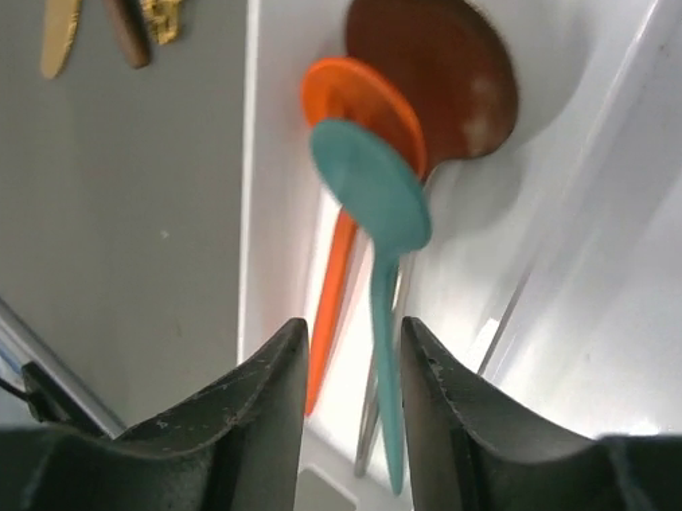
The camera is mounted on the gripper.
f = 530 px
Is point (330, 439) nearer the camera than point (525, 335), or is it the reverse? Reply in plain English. When point (330, 439) and point (525, 335) are compared by distance to the camera, the closer is point (525, 335).
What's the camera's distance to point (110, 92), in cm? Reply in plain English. Looking through the camera, point (110, 92) is about 24.3 cm away.
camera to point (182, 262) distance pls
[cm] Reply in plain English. Looking through the camera, point (182, 262) is about 26.8 cm away.
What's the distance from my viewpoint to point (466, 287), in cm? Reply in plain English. Seen from the camera, point (466, 287) lies at a depth of 16.2 cm.
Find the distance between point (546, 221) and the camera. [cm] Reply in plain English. Measured from the camera, point (546, 221) is 13.7 cm away.
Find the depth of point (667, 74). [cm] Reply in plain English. In camera coordinates, point (667, 74) has a depth of 10.7 cm.
